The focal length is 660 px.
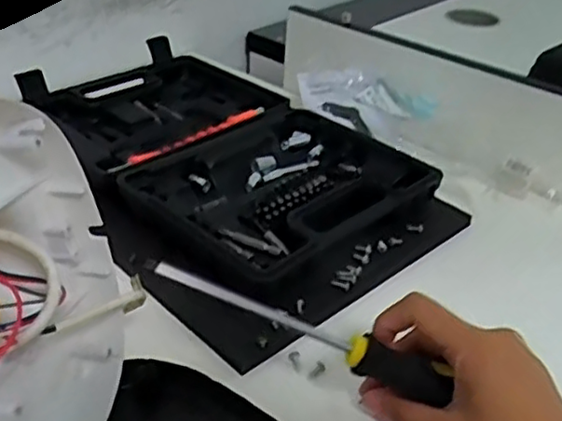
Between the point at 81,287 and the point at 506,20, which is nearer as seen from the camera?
the point at 81,287

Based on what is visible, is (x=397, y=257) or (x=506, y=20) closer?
(x=397, y=257)

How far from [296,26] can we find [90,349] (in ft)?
1.438

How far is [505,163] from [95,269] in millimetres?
370

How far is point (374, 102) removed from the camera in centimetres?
60.3

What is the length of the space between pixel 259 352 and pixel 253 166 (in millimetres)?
198

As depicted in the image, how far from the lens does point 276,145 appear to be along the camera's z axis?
58.3 centimetres

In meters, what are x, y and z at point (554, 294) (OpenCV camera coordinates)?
(0.261, 0.081, 0.629)

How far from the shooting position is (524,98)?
55.5cm

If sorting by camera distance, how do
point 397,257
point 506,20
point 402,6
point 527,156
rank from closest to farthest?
point 397,257, point 527,156, point 402,6, point 506,20

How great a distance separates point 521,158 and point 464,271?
165 mm

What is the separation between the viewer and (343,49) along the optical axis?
0.650m

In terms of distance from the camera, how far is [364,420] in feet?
1.226

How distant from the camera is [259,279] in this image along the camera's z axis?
418 millimetres

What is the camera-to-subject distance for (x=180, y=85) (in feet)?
2.279

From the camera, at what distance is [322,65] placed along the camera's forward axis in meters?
0.658

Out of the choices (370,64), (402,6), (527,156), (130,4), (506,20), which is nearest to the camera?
(527,156)

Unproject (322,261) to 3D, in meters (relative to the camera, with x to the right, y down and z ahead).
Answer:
(0.029, 0.035, 0.451)

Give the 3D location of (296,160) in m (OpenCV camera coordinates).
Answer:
(0.014, -0.043, 0.572)

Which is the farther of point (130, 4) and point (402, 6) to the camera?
point (402, 6)

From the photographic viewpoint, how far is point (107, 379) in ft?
1.166

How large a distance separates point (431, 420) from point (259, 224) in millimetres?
184

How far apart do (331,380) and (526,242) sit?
0.311 metres
